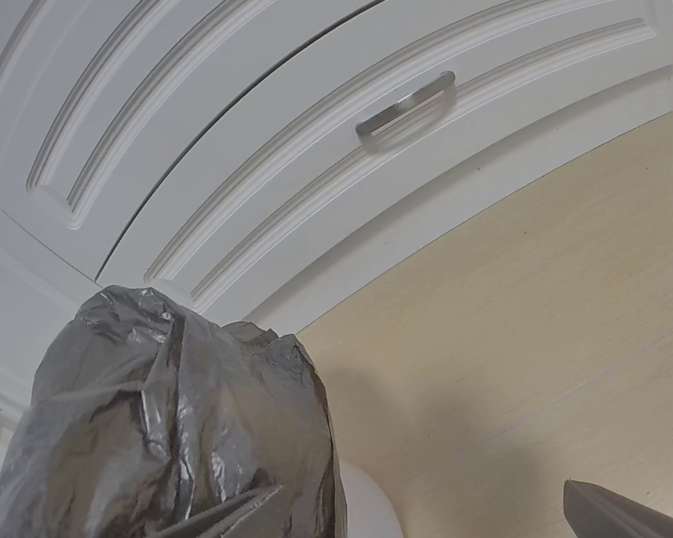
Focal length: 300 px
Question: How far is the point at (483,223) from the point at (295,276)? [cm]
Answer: 24.4

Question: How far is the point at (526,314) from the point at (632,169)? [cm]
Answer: 24.8

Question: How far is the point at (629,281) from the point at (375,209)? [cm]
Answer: 27.0

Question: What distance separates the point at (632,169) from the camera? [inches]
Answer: 9.9

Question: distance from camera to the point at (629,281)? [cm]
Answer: 18.3

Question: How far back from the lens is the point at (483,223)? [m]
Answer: 0.346

